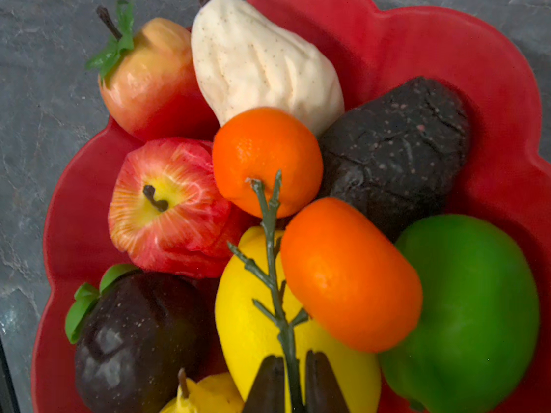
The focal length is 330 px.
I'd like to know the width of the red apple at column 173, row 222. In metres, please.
~0.062 metres

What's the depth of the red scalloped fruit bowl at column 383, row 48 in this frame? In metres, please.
~0.161 metres

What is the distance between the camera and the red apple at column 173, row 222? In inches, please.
~5.5 inches

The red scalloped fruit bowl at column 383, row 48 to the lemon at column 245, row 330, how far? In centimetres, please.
~13.4 centimetres

